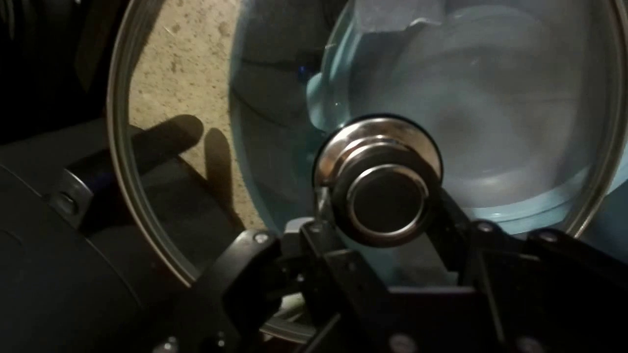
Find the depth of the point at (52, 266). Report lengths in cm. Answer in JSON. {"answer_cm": 27.4}
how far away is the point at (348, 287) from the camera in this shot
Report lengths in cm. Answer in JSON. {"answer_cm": 9.0}
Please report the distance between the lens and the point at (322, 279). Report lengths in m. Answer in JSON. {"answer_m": 0.102}
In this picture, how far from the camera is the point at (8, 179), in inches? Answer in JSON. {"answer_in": 11.7}
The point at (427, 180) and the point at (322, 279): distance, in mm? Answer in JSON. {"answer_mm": 70}
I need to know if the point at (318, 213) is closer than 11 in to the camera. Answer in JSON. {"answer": true}
